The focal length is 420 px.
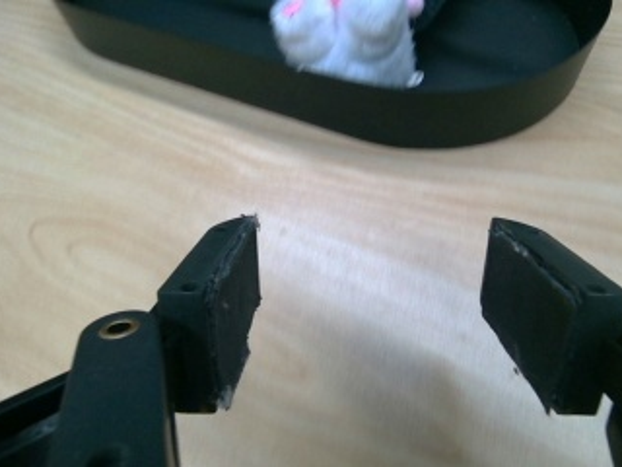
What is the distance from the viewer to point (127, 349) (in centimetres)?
6.3

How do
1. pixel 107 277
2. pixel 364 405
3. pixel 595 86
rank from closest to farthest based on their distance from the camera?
pixel 364 405, pixel 107 277, pixel 595 86

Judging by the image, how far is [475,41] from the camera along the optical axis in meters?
0.203

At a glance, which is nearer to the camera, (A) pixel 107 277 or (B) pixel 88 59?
(A) pixel 107 277

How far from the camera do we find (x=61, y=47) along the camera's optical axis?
0.798 ft

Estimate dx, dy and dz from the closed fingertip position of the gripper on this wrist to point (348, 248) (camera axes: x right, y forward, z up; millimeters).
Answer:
(-2, 38, 1)

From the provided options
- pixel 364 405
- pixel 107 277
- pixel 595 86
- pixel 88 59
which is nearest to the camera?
pixel 364 405

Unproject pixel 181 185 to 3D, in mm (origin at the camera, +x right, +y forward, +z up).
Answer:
(-52, 175, 19)

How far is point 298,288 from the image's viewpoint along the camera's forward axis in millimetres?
143

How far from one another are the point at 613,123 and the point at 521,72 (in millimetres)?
45

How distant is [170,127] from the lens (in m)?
0.196

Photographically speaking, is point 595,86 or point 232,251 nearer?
point 232,251

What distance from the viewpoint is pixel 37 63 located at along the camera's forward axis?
237 millimetres

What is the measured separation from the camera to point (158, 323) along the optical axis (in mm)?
70

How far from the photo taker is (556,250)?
0.080m

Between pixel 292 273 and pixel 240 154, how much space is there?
63 mm

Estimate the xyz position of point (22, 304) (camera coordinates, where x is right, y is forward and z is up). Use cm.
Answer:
(-10.1, 15.4, -2.5)

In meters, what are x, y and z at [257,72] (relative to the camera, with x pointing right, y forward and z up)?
(-0.022, 0.176, 0.066)

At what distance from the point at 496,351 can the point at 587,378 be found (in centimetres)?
5.6

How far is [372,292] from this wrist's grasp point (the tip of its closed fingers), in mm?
31

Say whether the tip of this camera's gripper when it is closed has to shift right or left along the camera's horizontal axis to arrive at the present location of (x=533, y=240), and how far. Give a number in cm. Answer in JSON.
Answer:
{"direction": "right", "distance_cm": 3.0}

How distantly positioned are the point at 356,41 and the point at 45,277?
0.141 meters

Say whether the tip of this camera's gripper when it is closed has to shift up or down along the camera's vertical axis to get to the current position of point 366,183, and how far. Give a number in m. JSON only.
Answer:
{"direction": "up", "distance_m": 0.026}

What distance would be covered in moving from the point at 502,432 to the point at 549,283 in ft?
0.199

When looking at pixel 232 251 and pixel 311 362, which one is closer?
pixel 232 251

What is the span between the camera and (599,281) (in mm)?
69

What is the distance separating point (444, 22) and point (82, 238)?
19.8 cm
